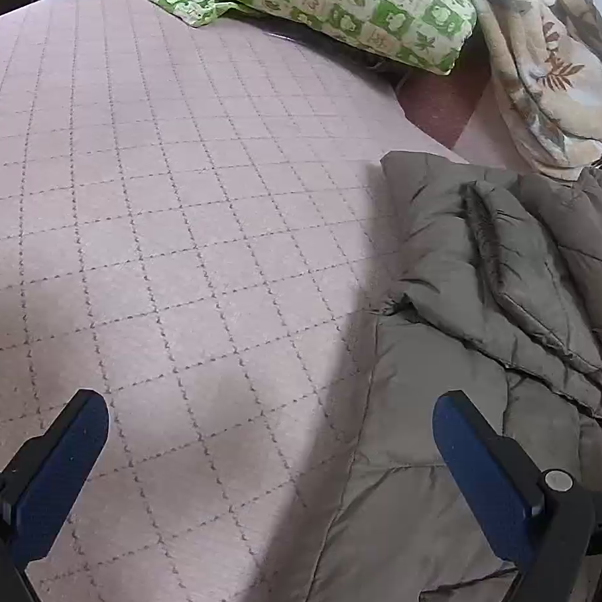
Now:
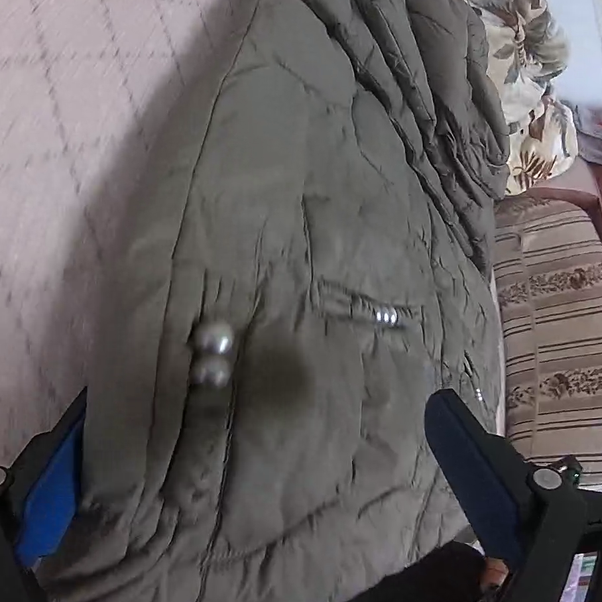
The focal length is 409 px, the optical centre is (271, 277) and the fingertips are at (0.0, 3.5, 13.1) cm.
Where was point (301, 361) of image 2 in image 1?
out of view
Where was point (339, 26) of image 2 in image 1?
[472, 340]
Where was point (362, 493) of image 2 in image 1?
out of view
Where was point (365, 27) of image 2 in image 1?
[502, 319]
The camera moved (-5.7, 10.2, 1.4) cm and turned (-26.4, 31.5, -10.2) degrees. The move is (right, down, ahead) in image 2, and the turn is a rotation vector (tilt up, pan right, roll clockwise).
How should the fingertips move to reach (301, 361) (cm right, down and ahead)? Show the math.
In image 1: out of view, so can't triangulate
Estimated depth ~ 14.4 cm
Right of the camera = (x - centre x) * depth / focal length = (301 - 271) * 14.4 / 409 = 1.1 cm
Down from the camera = (y - centre y) * depth / focal length = (361 - 277) * 14.4 / 409 = 3.0 cm
From the fingertips = (right, down, depth) - fingertips = (1.1, 3.0, 14.4) - (0.0, 3.5, 13.1) = (1.1, -0.5, 1.3) cm
Between the fingers? maybe
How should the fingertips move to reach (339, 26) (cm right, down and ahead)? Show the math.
In image 1: (472, 340)
Lens distortion: too large to triangulate
Estimated depth ~ 23.2 cm
Right of the camera ~ 4.5 cm
Down from the camera ~ -16.7 cm
From the fingertips = (right, down, depth) - fingertips = (4.5, -16.7, 23.2) - (0.0, 3.5, 13.1) = (4.5, -20.2, 10.1) cm
Between the fingers? no
